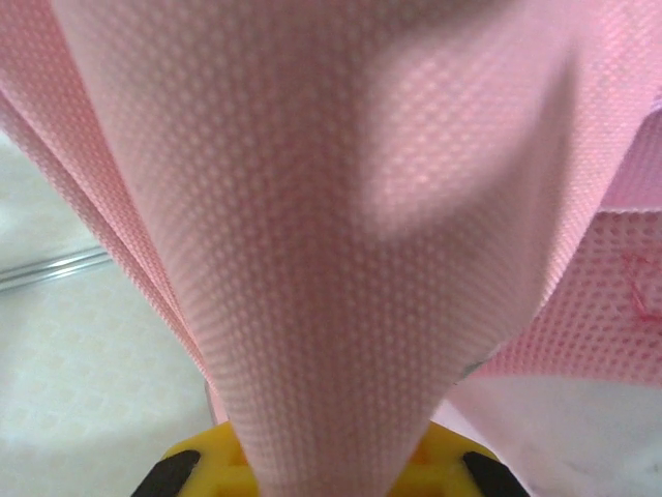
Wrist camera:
Of point (604, 437) and point (98, 337), the lower depth value goes to point (604, 437).
The Euclidean distance from point (98, 337) to point (94, 358) measures 43 millimetres.
The real-world distance between point (52, 397) and point (572, 436) is approximately 864 millimetres.
